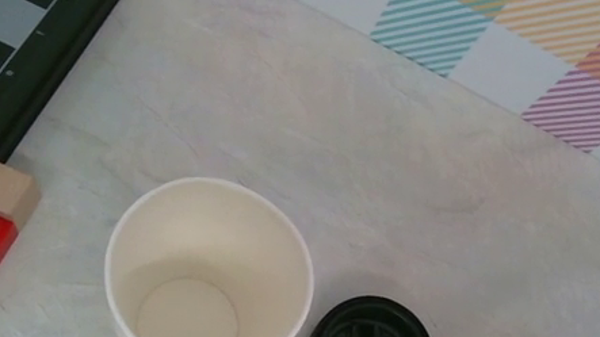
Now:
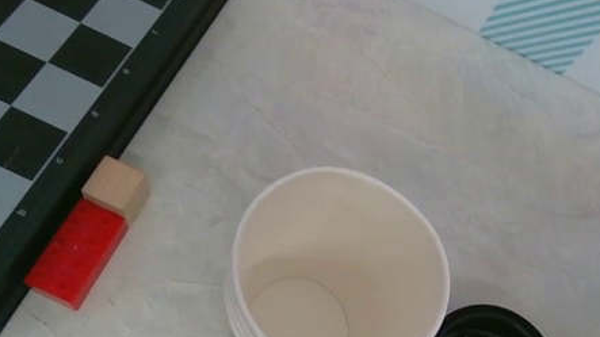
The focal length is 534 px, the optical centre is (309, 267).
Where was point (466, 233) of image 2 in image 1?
[356, 228]
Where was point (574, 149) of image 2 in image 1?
[457, 147]
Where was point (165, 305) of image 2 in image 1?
[60, 307]
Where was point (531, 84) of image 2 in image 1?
[418, 86]
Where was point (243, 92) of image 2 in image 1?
[136, 93]
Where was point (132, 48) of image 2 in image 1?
[15, 48]
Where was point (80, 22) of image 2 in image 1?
out of view
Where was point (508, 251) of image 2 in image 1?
[395, 244]
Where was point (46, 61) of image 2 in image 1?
out of view
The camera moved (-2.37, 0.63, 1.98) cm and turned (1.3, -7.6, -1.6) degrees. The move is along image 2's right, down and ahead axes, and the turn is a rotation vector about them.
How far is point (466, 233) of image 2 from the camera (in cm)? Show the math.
In image 1: (356, 228)
Lens distortion: small
Corrected for the turn = (356, 228) rotated by (-1.3, 7.6, 1.6) degrees = (429, 242)
Parallax in x = 429 - 466 = -37 px
Pixels from centre = 429 - 309 = 120 px
Depth = (focal length × move right - pixels from centre × move ahead) / parallax = (534 × (-2.37) - 120 × 1.98) / (-37) = (-1265.58 - 237.6) / (-37) = -1503.18 / (-37) = 40.6 cm
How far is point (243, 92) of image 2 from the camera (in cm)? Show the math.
In image 1: (136, 93)
Lens distortion: small
Corrected for the turn = (136, 93) rotated by (-1.3, 7.6, 1.6) degrees = (217, 108)
Parallax in x = 217 - 243 = -26 px
Pixels from centre = 217 - 309 = -92 px
Depth = (focal length × move right - pixels from centre × move ahead) / parallax = (534 × (-2.37) - (-92) × 1.98) / (-26) = (-1265.58 - (-182.16)) / (-26) = -1083.42 / (-26) = 41.7 cm
